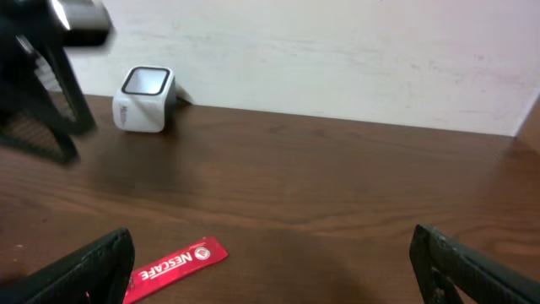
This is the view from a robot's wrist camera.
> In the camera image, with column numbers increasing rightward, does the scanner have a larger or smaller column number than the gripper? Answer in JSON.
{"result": "smaller"}
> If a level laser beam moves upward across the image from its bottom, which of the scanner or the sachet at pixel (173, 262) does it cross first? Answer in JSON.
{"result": "the sachet"}
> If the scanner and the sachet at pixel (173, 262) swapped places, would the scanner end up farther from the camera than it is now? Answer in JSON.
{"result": "no"}
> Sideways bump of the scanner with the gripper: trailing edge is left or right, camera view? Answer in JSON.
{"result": "right"}
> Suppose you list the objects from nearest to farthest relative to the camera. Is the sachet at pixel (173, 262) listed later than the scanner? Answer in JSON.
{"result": "no"}
